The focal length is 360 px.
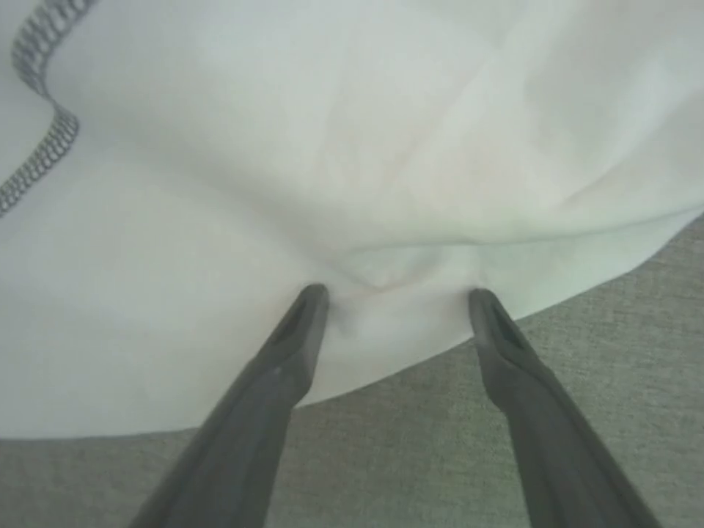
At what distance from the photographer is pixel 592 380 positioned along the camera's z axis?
0.303 ft

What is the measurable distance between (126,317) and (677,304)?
0.157m

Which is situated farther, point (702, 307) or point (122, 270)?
point (122, 270)

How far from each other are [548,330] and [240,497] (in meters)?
0.081

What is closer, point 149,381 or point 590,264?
point 590,264

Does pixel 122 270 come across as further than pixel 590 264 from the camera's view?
Yes

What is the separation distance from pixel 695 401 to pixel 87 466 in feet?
0.601

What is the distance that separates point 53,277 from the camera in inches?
4.46

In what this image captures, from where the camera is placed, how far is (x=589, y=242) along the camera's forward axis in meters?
0.092

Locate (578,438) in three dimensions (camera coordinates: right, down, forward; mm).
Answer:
(39, 30, 59)

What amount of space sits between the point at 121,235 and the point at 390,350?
0.085 metres

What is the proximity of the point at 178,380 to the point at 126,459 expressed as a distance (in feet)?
0.104

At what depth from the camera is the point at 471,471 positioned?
0.100m

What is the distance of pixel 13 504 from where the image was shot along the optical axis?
0.124 metres

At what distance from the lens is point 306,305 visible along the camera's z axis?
3.83 inches

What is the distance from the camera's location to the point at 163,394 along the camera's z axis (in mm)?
113

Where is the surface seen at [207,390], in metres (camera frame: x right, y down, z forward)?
(-0.043, 0.038, 0.112)

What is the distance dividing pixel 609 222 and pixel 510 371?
2.00 inches

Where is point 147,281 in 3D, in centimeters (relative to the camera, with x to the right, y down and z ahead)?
(-6.0, 0.5, 11.1)

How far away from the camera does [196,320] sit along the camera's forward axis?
4.35 inches

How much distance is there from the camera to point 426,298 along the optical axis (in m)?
0.101
